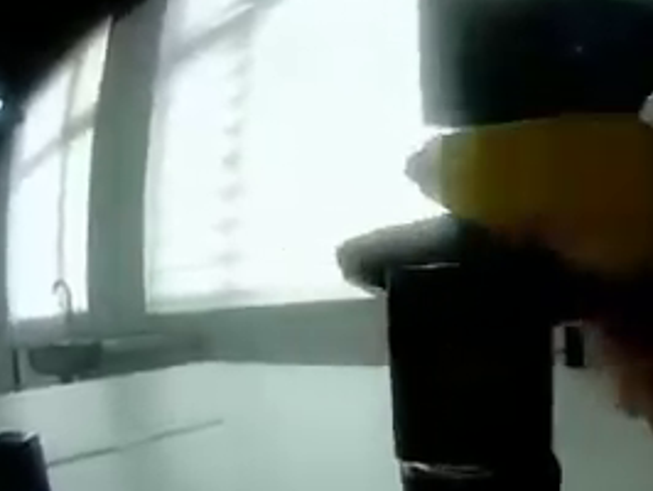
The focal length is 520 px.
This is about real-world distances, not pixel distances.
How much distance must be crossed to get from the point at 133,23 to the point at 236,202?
1638 millimetres

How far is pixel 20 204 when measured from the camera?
138.65 inches

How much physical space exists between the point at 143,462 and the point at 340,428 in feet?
0.661

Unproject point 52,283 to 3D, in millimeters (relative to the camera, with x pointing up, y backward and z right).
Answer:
(-148, -2961, -1749)

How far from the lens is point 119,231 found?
2464mm

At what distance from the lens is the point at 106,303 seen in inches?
98.14

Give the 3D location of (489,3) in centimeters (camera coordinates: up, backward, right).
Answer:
(50.2, -93.8, 29.3)

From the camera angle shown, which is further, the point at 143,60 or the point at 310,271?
the point at 143,60

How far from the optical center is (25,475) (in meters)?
0.160

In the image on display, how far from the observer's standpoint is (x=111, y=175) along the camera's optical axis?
101.51 inches

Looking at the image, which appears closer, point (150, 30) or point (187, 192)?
point (187, 192)

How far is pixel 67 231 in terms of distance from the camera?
2.871 metres

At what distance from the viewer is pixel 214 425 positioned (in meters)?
0.559

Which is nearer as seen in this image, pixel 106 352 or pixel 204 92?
pixel 106 352

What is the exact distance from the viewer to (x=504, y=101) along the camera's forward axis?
92.8 cm

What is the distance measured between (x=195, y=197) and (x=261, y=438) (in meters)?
1.721

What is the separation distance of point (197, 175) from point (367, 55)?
858 millimetres

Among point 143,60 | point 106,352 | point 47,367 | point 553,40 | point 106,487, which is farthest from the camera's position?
point 143,60

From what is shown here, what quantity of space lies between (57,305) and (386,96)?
2.374 meters

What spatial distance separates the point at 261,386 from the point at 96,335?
2050mm

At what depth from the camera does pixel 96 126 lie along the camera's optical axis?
2.780 metres

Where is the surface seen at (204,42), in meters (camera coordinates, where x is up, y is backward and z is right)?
(0.928, -2.219, -0.590)

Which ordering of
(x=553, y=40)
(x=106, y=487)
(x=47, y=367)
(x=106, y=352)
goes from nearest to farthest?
(x=106, y=487) < (x=553, y=40) < (x=106, y=352) < (x=47, y=367)
